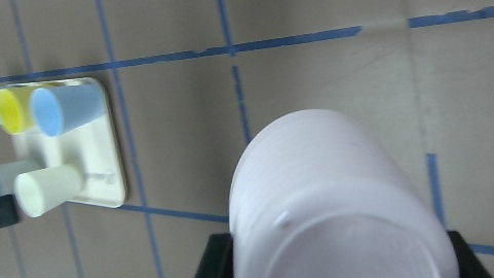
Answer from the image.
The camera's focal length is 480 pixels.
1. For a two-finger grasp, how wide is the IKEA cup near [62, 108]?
Best guess: 6.9 cm.
